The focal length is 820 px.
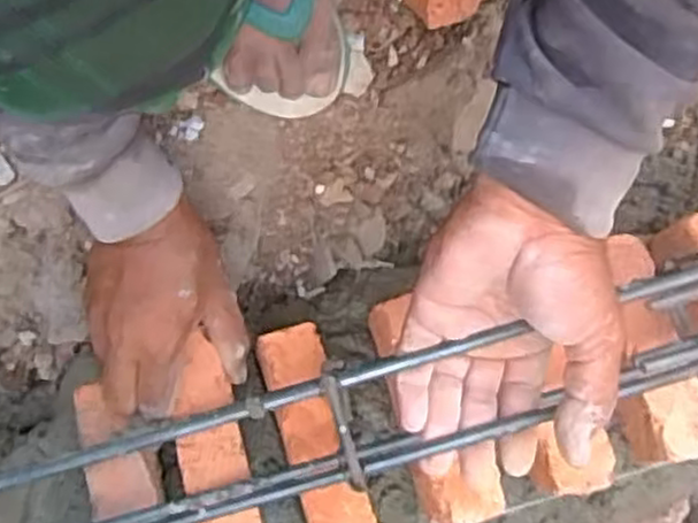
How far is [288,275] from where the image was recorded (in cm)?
68.0

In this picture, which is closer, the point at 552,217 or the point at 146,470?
the point at 552,217

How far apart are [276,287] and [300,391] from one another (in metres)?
0.23

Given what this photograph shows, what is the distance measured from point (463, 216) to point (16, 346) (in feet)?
1.30

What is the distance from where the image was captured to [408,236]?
28.35 inches

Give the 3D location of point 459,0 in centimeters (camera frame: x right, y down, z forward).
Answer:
(8.3, -19.9, 62.0)

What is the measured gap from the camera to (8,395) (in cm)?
64.0

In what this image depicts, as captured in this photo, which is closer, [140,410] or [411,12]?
[140,410]

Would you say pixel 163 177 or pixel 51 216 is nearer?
pixel 163 177

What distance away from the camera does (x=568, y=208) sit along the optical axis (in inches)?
15.69

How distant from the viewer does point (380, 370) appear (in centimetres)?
45.9

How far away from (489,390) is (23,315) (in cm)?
36.2

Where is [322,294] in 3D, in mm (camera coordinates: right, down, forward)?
(-23, 26, 674)

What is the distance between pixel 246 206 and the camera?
2.071 ft

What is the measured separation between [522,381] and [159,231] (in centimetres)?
23.2

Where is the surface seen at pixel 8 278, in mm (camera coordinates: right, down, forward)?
(-257, 13, 601)

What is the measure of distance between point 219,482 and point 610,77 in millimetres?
341

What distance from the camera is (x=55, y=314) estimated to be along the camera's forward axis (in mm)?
628

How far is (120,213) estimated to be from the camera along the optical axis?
486 millimetres

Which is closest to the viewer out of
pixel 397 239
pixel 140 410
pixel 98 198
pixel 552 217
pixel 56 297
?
pixel 552 217

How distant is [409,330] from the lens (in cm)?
46.3

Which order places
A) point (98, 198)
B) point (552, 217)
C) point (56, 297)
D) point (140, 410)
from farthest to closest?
point (56, 297) → point (140, 410) → point (98, 198) → point (552, 217)

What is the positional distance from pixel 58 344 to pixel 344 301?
0.23m
